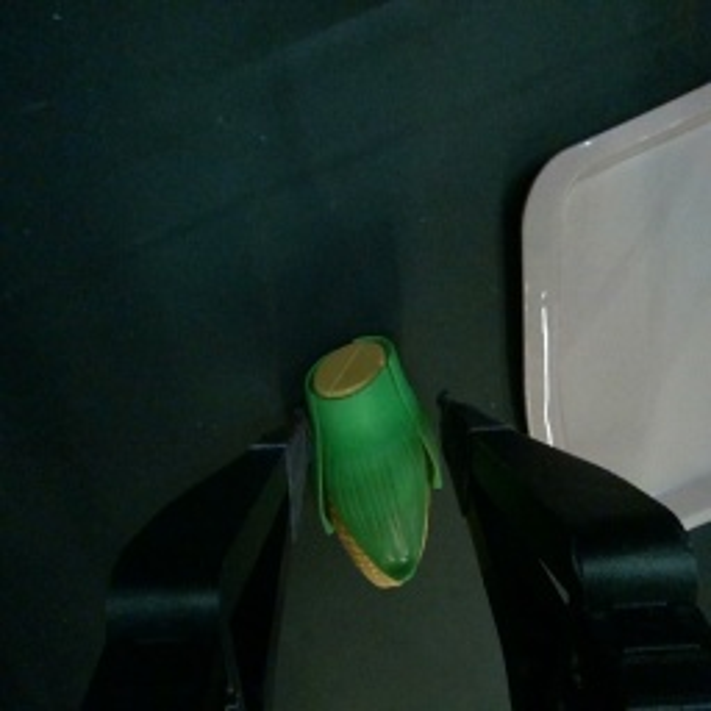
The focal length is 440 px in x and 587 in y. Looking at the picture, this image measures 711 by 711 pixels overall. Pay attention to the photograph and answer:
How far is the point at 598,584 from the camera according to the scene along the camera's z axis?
7.2cm

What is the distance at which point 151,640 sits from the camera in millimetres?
69

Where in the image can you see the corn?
[370,479]

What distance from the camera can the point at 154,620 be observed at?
6.9 cm

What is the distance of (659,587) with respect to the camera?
72 mm

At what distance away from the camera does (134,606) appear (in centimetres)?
6.9

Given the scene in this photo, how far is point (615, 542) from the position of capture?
73 mm

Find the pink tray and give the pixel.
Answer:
(629, 306)

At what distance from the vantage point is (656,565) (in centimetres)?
7.2
